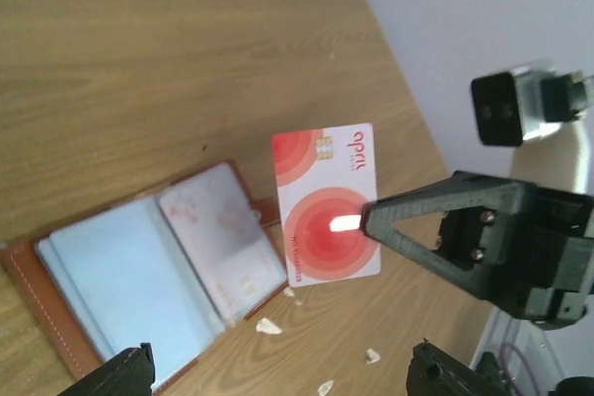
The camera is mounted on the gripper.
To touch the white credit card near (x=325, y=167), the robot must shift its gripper two centimetres right, one centimetre up and thirteen centimetres forward.
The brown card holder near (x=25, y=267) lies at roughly eighteen centimetres from the camera.
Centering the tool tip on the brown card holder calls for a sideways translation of twelve centimetres left.
